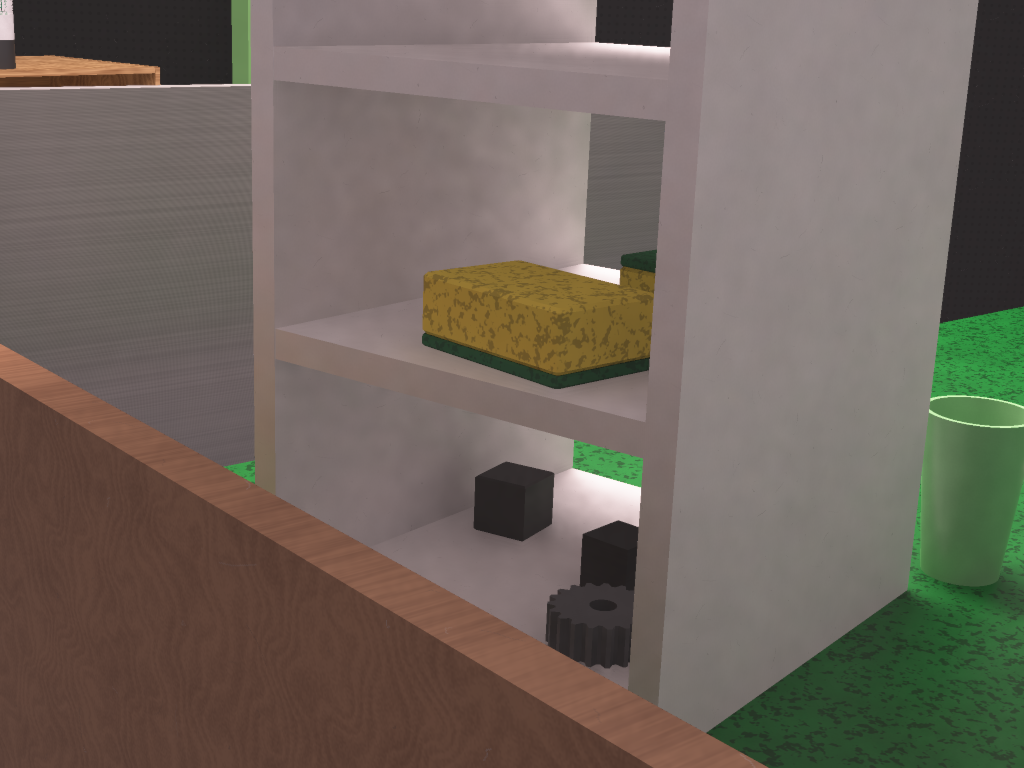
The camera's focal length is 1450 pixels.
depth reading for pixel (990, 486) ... 82.4cm
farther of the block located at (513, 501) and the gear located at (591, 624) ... The block
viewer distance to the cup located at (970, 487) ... 82.6cm
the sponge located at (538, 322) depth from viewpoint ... 64.7cm
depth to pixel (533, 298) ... 65.6cm
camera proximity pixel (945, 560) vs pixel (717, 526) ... Pixel (717, 526)
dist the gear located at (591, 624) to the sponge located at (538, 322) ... 15.1cm
